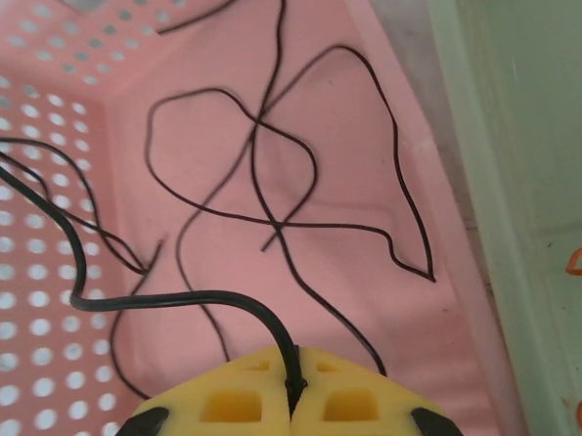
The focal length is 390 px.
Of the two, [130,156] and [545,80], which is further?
[130,156]

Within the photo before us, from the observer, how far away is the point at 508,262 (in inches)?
2.77

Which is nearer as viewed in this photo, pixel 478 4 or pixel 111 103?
pixel 478 4

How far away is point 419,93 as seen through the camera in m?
0.17

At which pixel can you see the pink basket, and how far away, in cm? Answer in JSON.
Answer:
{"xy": [34, 179], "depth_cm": 22.3}

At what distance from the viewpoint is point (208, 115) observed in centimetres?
22.6

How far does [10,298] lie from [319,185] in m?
0.16

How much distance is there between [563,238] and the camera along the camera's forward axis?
12.9 cm

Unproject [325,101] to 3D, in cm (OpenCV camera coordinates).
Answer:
(1.7, -5.6, 18.6)

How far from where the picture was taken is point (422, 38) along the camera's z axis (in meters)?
0.17

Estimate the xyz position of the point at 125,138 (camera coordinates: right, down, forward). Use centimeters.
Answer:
(-11.3, -5.5, 26.3)

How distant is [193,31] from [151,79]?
0.04 metres

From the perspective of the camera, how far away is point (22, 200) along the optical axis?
0.21 metres

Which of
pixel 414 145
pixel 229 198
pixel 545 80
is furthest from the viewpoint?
pixel 229 198

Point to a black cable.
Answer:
[201,300]

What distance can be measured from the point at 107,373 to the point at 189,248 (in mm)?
84

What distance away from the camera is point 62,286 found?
21.3cm

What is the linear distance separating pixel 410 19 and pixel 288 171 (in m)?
0.09

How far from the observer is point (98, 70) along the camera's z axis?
9.94 inches
